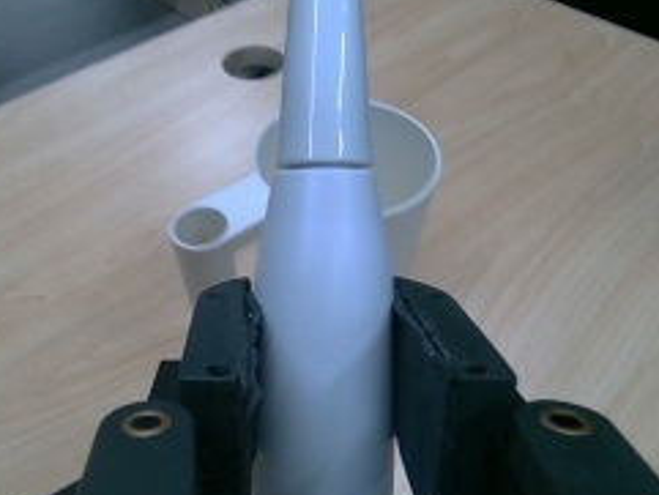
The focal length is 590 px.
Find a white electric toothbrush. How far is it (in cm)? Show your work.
Location: (324, 469)
Edge pixels: (258, 294), (389, 297)
Span in pixels = √((389 − 258)² + (297 − 294)²) = 131 px
Physical span ≈ 2.1 cm
Distance = focal length × physical span ÷ span in pixels = 590 × 2.1 ÷ 131 = 9.5 cm
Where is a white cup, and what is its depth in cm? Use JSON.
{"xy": [214, 222], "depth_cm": 22.0}
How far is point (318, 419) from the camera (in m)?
0.092
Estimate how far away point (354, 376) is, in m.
0.092
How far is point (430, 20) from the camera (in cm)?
48.0
